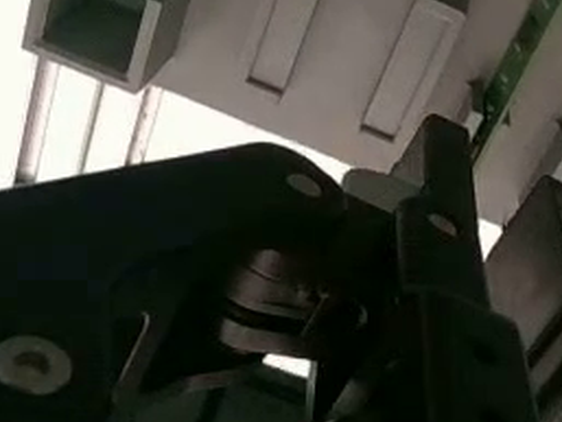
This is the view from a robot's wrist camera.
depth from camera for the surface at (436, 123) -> 0.152 m
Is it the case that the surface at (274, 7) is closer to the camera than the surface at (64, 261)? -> No
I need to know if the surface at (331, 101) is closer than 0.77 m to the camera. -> Yes
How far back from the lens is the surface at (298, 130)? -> 0.325 m
